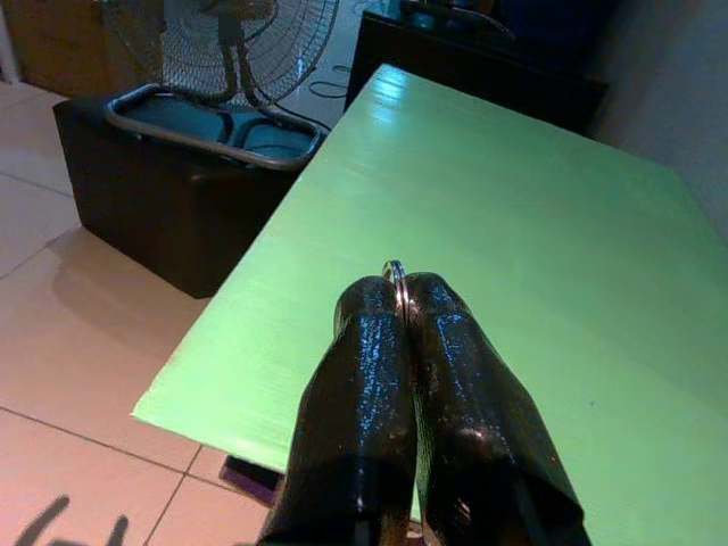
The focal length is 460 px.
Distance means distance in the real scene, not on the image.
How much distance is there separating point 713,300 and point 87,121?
3.344 feet

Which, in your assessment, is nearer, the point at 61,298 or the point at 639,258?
the point at 639,258

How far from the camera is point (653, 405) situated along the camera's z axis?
0.985 feet

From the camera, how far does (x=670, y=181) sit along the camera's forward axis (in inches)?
24.83

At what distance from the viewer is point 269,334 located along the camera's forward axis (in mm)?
267

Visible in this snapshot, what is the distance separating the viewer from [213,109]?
0.964 metres

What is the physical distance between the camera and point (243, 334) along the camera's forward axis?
0.262 m

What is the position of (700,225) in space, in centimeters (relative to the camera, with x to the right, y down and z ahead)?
(40.6, -5.2, 54.0)

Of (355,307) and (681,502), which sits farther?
(681,502)

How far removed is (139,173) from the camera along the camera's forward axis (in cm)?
86.4

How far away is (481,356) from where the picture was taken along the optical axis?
6.6cm

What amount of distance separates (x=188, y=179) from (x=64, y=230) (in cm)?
46.5

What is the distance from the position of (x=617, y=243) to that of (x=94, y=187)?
3.192 feet

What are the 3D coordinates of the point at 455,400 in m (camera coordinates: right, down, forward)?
(0.013, 0.018, 0.061)

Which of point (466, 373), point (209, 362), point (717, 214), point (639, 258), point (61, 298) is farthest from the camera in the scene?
point (61, 298)

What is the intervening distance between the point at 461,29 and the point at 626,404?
944 millimetres

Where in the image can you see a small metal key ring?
(395, 273)

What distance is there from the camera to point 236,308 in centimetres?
27.4
